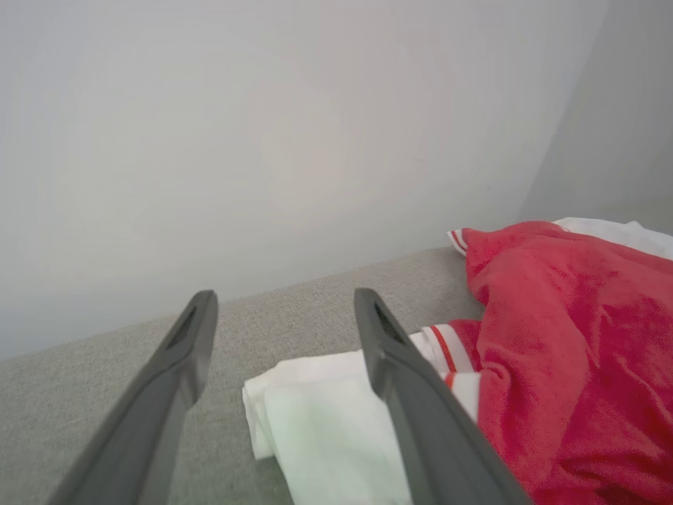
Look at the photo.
- Measure the straight-line distance from point <226, 389> to the pale wall at <195, 141>. Reply in plain English.
- The 3D distance between point <226, 389> and the pale wall at <195, 141> comes to 8.2 inches.
- Measure the straight-line distance from point <64, 103> to point <330, 163>. Reply in plain English.
- The 3D distance between point <64, 103> and point <330, 163> comes to 9.4 inches.
- Measure the straight-line distance from point <343, 29> to point <254, 360>. Reply in plain English.
- The 3D distance between point <343, 29> and point <254, 360> comes to 11.0 inches.
- Measure the straight-line distance from point <66, 66> to point <238, 373>. Reply in plain English.
- The 3D distance between point <66, 66> and point <238, 373> comes to 9.9 inches.
